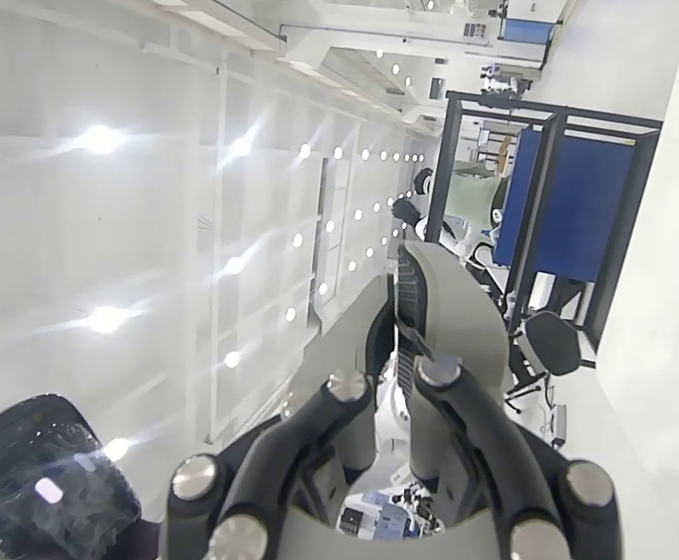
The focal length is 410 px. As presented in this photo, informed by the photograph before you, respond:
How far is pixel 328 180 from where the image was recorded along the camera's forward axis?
6513 mm

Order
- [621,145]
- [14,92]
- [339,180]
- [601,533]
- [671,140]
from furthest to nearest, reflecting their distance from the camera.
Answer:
[339,180] > [14,92] > [621,145] > [671,140] > [601,533]

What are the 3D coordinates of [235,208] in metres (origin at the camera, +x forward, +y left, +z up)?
(4.994, 1.198, 0.858)

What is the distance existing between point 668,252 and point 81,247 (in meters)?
3.877

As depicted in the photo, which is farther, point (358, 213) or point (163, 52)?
point (358, 213)

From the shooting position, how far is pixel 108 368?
3.910 m

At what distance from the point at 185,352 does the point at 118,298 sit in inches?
45.38

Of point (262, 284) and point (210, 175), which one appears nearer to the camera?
point (210, 175)

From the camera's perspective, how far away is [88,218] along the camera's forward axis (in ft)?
11.291

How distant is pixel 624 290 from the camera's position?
2.170ft

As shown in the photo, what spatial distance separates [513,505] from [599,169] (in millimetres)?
1792

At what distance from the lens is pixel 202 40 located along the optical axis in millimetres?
3965

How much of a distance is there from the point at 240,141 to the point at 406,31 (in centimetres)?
242.2

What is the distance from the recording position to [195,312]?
15.447 feet

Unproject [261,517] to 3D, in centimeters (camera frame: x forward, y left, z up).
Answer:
(6.5, 1.2, -3.7)

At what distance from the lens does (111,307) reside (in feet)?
12.431

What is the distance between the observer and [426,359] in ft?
0.297

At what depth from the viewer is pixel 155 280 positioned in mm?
4145

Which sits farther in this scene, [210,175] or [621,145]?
[210,175]

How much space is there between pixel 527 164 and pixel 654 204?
1.216m

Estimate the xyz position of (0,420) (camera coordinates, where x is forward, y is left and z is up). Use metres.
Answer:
(0.510, 0.411, -0.170)

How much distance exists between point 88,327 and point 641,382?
4035 mm

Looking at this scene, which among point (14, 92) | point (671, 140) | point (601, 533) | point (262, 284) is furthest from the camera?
point (262, 284)
